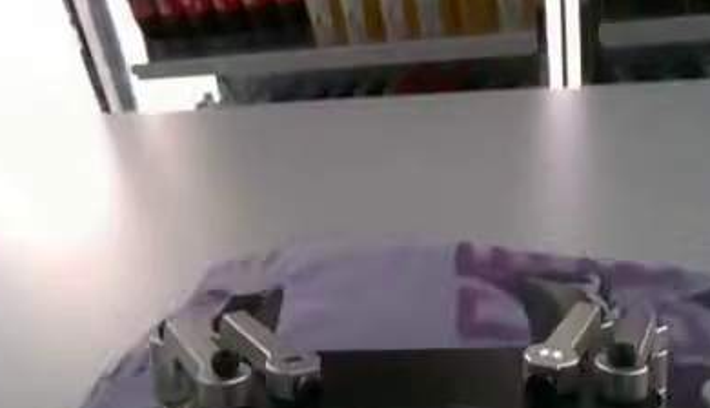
(1) Find the distance between the point at column 354, row 224 and the camera. (in centimeters) Roughly is fine. Digits only.
Solution: 47
(2) How far does the camera sit from the point at column 19, row 323? (in centimeters) Roughly is fine. Digits only.
Solution: 43
(3) i need the depth for the point at column 365, row 113
(in centimeters) Roughly is fine. Digits only.
Solution: 71
(4) Checking: how far is the point at column 22, row 82 from my camera right now? (in centimeters) Roughly is fine. Digits only.
Solution: 233
(5) Quick one: depth of the point at column 66, row 141? (in centimeters) Roughly is fine. Digits only.
Solution: 84
(6) What depth would a depth sensor at the camera report for the point at column 175, row 297? (in centimeters) Roughly is fine. Digits only.
Solution: 42
(7) From the camera, how far is the point at column 121, row 164? (in centimeters) Roughly is fine. Digits only.
Solution: 71
